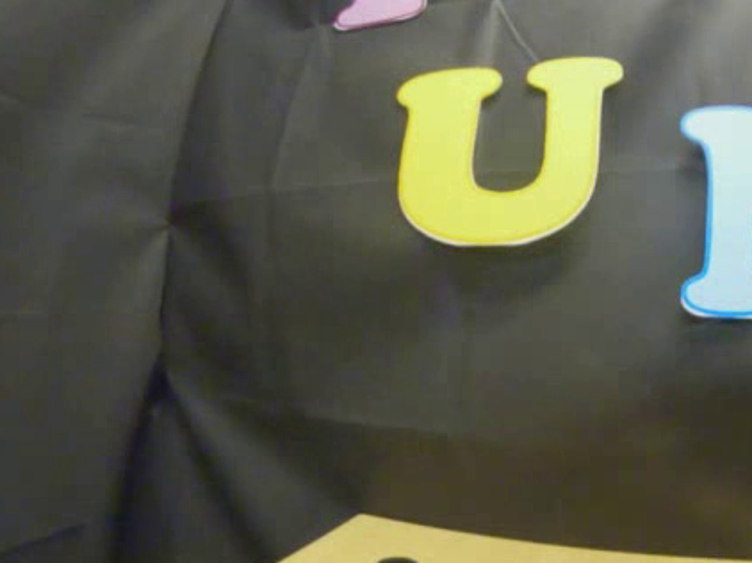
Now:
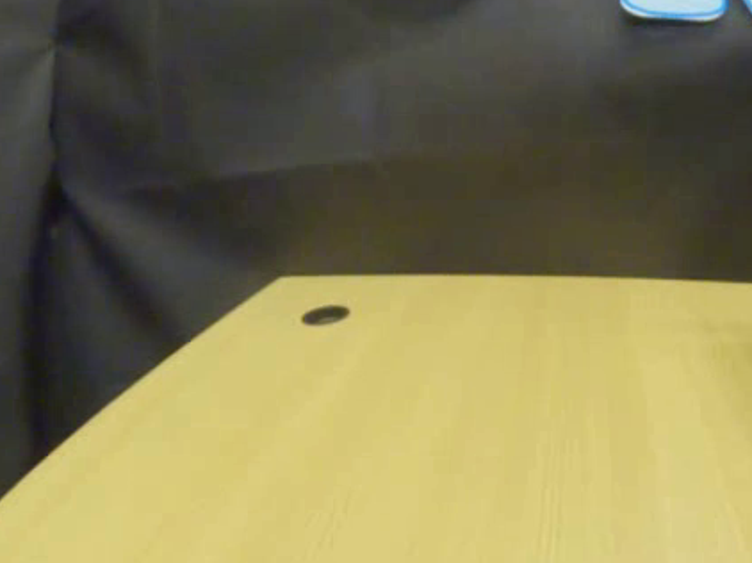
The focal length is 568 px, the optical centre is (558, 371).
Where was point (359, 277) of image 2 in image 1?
[432, 529]
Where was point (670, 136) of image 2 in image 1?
[720, 427]
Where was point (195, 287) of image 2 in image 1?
[282, 510]
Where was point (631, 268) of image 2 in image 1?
[677, 544]
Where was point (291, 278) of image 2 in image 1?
[370, 518]
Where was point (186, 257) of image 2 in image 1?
[276, 478]
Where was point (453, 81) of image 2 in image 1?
[528, 366]
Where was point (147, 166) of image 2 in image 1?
[247, 385]
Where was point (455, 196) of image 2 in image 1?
[523, 471]
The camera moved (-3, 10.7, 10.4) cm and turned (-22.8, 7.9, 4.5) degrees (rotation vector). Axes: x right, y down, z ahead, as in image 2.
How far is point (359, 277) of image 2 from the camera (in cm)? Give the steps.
In image 1: (432, 529)
Lens distortion: too large to triangulate
Depth: about 77.9 cm
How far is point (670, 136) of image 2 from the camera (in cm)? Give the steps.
In image 1: (720, 427)
Lens distortion: too large to triangulate
Depth: about 66.3 cm
